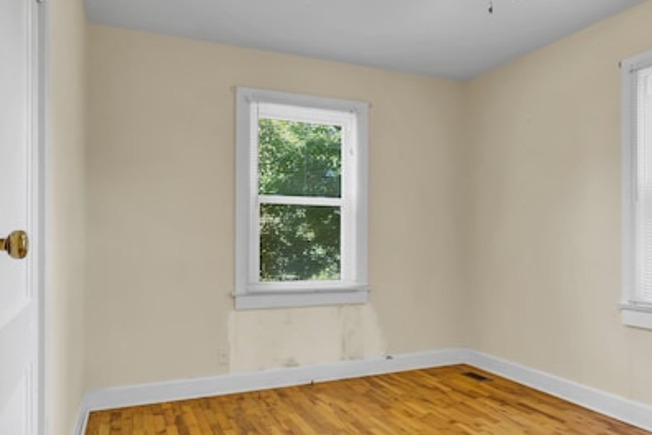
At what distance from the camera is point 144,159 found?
12.7 feet

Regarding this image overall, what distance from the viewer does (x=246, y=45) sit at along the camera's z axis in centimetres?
410

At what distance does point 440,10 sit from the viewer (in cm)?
336

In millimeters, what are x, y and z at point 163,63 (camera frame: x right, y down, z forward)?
(-1122, -1080, 3965)

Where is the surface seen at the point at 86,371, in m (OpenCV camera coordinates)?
(-1.55, 1.01, 3.66)

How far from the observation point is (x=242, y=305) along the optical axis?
4.05 m

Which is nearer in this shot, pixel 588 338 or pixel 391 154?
pixel 588 338

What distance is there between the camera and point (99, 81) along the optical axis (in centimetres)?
381

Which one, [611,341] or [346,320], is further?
[346,320]

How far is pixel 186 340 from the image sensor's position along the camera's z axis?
392 centimetres

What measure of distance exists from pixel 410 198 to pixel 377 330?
46.3 inches

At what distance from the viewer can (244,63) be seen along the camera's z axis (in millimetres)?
4161

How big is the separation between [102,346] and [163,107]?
5.54 ft

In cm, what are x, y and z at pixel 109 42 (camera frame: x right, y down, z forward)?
(-144, -118, 384)

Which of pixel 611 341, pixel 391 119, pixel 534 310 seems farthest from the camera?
pixel 391 119

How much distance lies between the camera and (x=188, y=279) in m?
3.95

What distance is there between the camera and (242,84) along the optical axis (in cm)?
415

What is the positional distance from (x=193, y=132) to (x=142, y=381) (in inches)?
70.1

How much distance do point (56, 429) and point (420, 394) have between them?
2.40 meters

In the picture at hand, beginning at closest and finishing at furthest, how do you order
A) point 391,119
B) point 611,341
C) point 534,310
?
point 611,341
point 534,310
point 391,119

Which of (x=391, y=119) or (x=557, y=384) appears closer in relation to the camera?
(x=557, y=384)

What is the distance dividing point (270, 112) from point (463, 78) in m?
1.79

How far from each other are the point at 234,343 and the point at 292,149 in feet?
5.14
